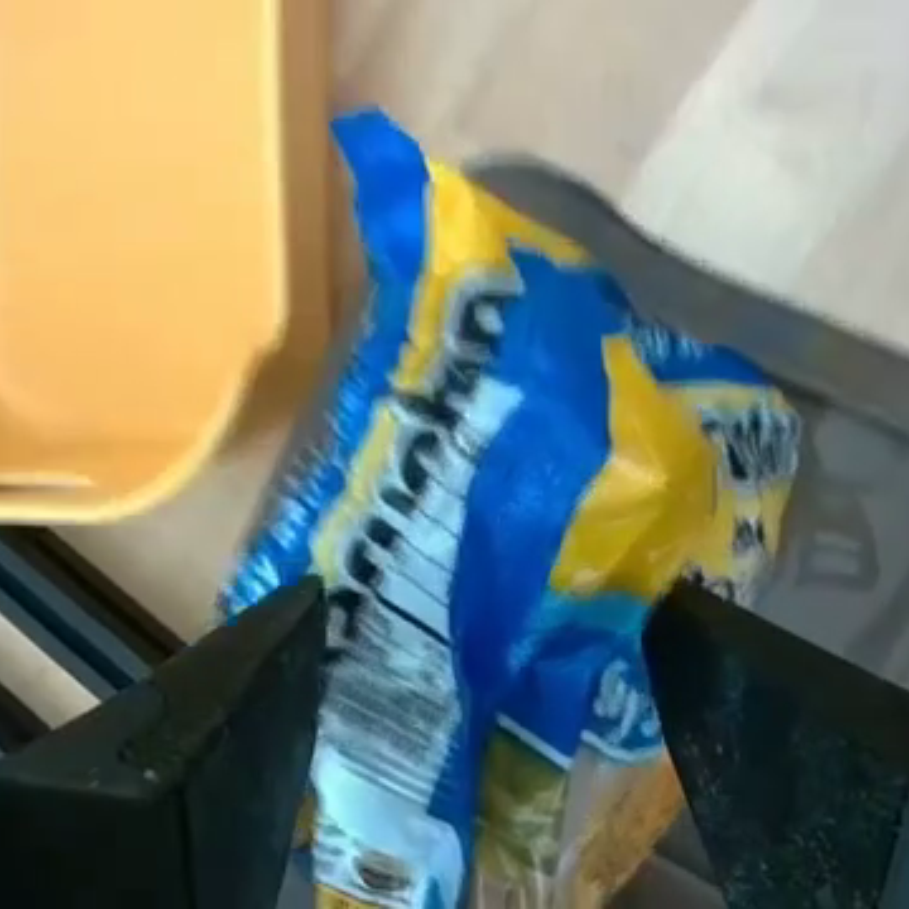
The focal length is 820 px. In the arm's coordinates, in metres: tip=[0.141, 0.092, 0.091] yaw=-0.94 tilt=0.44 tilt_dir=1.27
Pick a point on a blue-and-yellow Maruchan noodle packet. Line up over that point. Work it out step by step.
Blue-and-yellow Maruchan noodle packet: pixel (546, 465)
Going straight down, the gripper lands at: (481, 605)
Gap right in the image ~ 0.010 m
Gap up in the image ~ 0.019 m
Image right, in the arm's axes = (cos(yaw), sin(yaw)) = (cos(-0.94), sin(-0.94)) = (0.590, -0.808)
Image up, in the arm's axes = (-sin(yaw), cos(yaw)) = (0.808, 0.590)
Move = gap right * image right + gap up * image up = 0.010 * (0.590, -0.808) + 0.019 * (0.808, 0.590) = (0.021, 0.003) m
Goal = tip + move = (0.141, 0.092) + (0.021, 0.003) = (0.162, 0.095) m
Length of the move = sqrt(0.021**2 + 0.003**2) = 0.021 m
Lined up already (within 0.02 m)? 0.021 >= 0.02, so no
